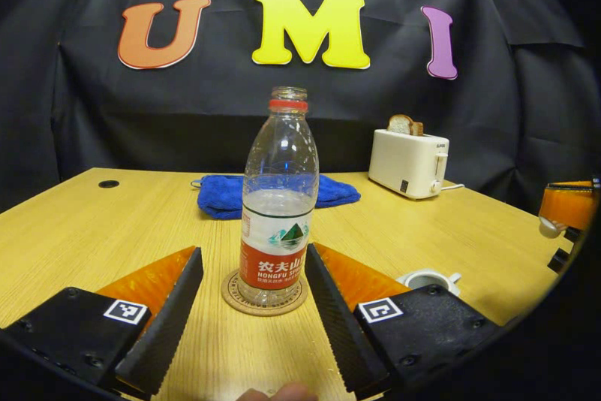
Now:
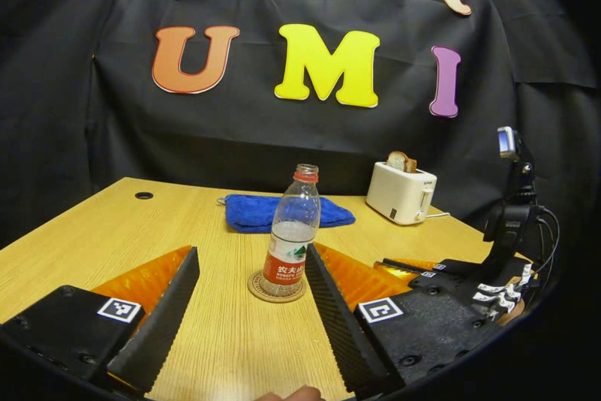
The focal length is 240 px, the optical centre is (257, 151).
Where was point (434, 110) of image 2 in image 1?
[432, 71]
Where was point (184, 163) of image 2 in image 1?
[157, 146]
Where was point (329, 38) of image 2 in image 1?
[308, 0]
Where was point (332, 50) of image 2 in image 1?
[313, 11]
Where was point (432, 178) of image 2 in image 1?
[444, 141]
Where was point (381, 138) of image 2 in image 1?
[378, 102]
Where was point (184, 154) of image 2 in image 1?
[156, 136]
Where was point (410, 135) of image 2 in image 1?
[409, 98]
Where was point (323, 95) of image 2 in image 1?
[307, 58]
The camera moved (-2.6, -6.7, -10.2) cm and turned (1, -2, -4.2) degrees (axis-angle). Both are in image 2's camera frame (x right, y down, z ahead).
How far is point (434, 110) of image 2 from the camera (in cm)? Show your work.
In image 1: (432, 71)
Lens distortion: too large to triangulate
Depth ≈ 65.7 cm
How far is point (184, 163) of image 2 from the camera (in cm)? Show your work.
In image 1: (157, 146)
Lens distortion: too large to triangulate
Depth ≈ 74.3 cm
